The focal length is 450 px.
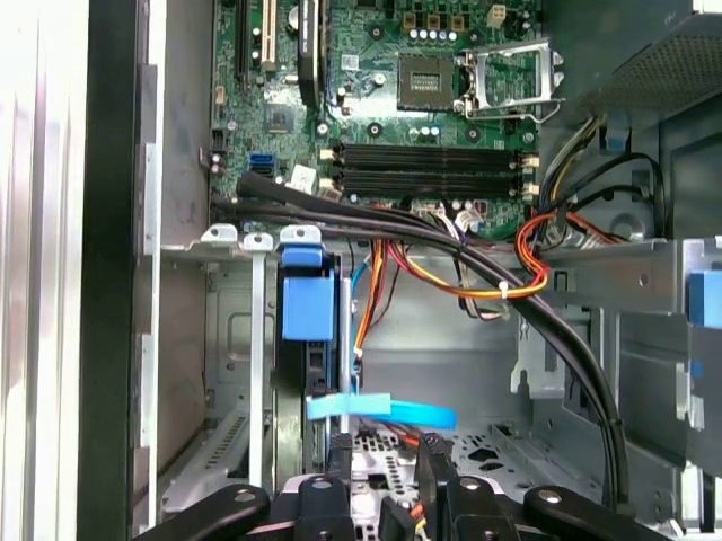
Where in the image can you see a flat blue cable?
(382, 409)

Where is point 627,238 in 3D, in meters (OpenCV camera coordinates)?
(0.213, -0.030, 0.354)

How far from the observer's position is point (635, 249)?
0.222 meters

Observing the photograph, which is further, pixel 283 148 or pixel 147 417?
pixel 283 148

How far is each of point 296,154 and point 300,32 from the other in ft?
0.287

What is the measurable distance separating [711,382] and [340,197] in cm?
22.2

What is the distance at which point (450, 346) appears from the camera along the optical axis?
1.159ft

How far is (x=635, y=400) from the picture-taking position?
9.34 inches

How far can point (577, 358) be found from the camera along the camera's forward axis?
235mm

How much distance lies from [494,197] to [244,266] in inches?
7.78

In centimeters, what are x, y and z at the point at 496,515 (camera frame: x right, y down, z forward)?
(2.9, 5.1, 9.5)

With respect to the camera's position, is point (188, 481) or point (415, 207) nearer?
point (188, 481)

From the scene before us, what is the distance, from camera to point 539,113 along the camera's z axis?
0.330 metres

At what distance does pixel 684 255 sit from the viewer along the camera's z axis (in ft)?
0.645

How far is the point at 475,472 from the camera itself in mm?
275

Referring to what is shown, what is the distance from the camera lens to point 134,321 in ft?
0.565

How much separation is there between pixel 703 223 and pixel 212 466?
35.9cm

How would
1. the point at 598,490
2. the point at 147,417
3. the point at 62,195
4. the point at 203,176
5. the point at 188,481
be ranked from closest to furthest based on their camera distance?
the point at 147,417 < the point at 188,481 < the point at 598,490 < the point at 203,176 < the point at 62,195
